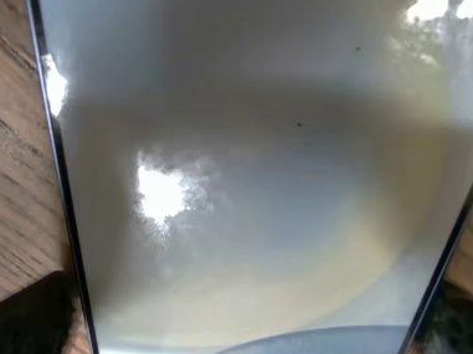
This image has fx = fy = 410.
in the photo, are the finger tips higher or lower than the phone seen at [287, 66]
Lower
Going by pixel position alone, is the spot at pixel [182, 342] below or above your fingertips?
Below
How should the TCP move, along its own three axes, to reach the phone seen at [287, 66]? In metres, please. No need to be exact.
Right by 0.01 m, up by 0.05 m and back by 0.00 m
